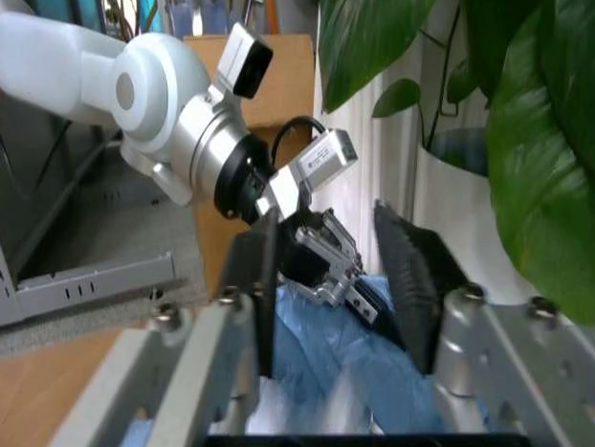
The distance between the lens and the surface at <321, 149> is 25.6 cm.
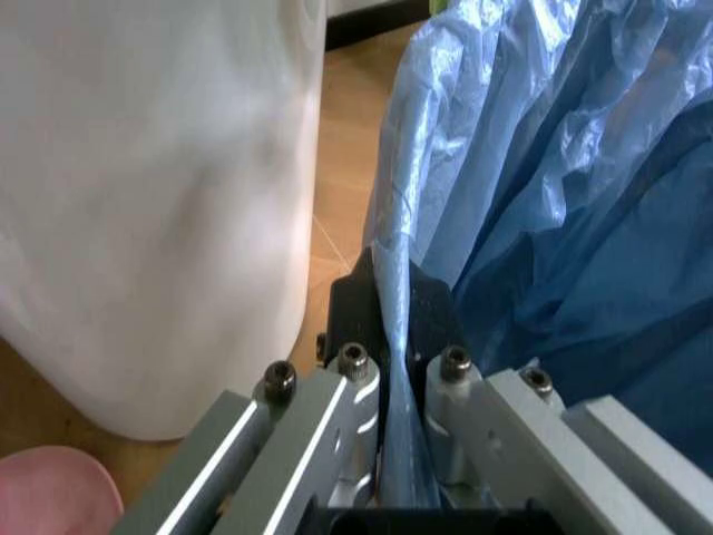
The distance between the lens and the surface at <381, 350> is 10.1 cm.
